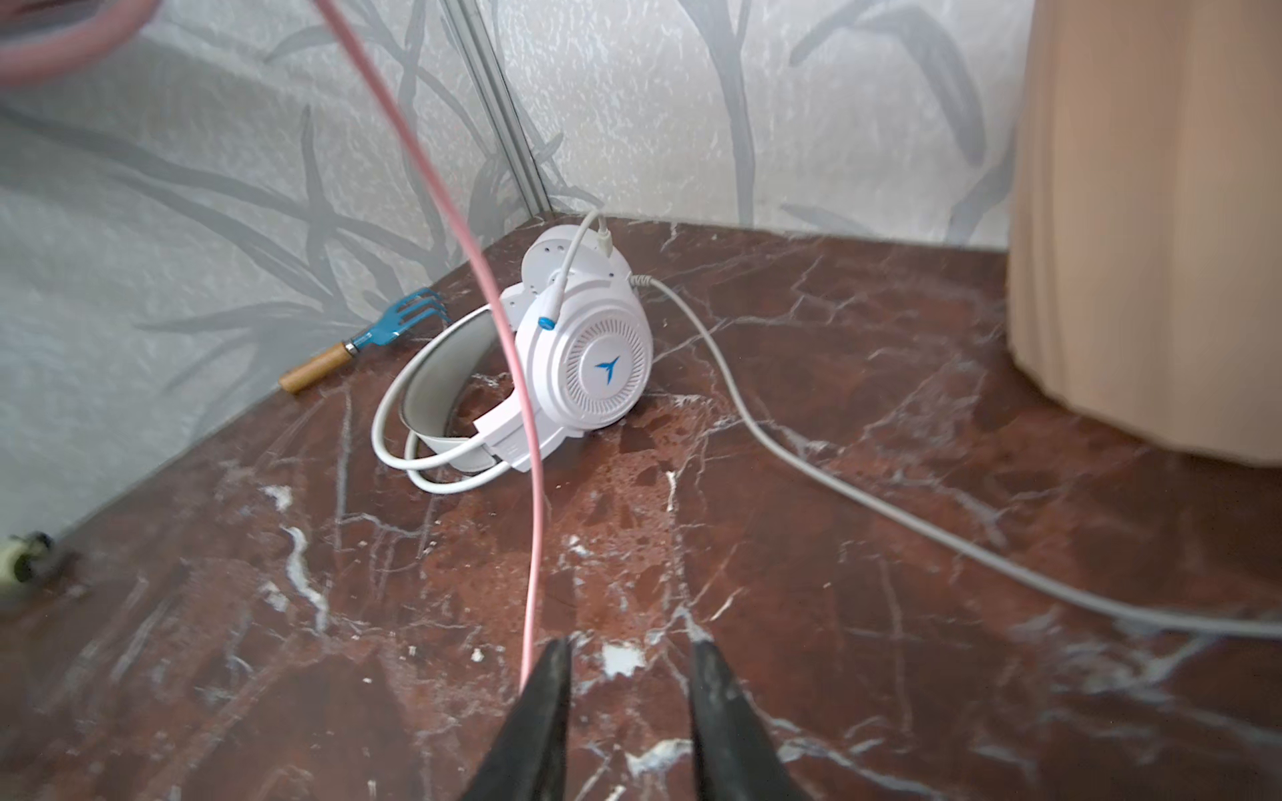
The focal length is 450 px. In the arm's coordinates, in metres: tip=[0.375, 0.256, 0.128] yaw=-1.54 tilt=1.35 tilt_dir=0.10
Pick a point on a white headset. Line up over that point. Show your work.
White headset: at (576, 318)
Where the gripper would land: (711, 799)
Error right in the picture ≈ -0.034 m
Error up in the picture ≈ 0.190 m
Picture right, in the arm's axes = (cos(yaw), sin(yaw)) = (cos(-1.54), sin(-1.54)) = (0.031, -1.000)
Picture up, in the arm's axes = (-sin(yaw), cos(yaw)) = (1.000, 0.031)
Move = error right × picture right + error up × picture up = -0.034 × (0.031, -1.000) + 0.190 × (1.000, 0.031) = (0.189, 0.040) m
Target = tip + move = (0.375, 0.256) + (0.189, 0.040) = (0.564, 0.296) m
Length of the move = √(0.189² + 0.040²) = 0.193 m
Lined up to begin with (within 0.02 m)? 0.193 ≥ 0.02, so no
